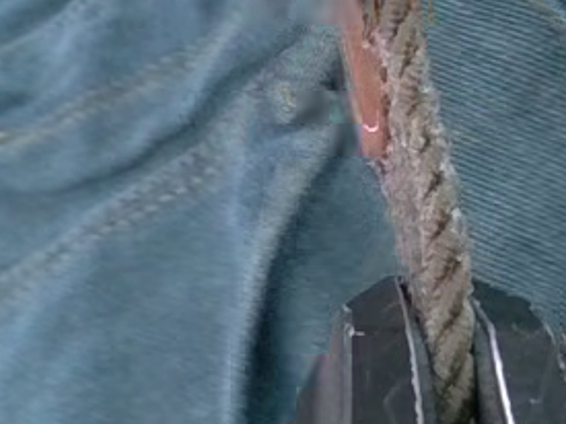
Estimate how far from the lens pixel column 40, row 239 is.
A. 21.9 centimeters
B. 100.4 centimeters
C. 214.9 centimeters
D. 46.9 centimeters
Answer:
A. 21.9 centimeters
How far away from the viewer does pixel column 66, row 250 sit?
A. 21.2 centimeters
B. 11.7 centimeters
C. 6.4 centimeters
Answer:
A. 21.2 centimeters
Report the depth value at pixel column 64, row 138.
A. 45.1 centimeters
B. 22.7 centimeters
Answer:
B. 22.7 centimeters
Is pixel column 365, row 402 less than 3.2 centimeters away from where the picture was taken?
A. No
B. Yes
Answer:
A. No
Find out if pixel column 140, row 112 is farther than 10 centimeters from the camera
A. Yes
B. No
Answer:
A. Yes
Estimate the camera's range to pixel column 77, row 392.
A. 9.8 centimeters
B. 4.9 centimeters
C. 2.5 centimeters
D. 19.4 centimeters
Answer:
D. 19.4 centimeters
